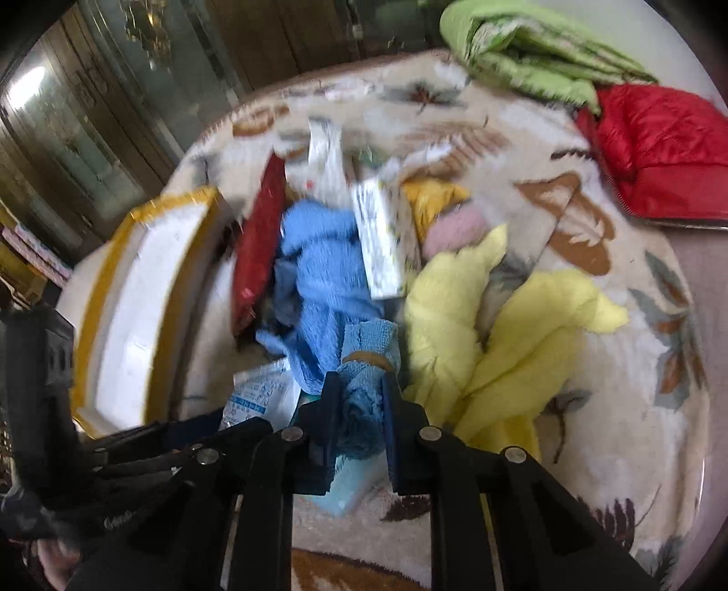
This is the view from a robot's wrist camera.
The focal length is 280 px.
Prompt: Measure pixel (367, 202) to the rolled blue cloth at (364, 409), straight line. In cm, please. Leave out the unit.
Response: 11.3

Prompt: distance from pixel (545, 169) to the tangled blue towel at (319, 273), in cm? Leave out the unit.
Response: 27.9

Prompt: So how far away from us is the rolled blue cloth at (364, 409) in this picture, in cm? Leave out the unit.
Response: 10.7

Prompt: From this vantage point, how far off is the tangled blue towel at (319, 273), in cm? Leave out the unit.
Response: 17.5

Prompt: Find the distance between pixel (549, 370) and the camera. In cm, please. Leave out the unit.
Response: 11.7

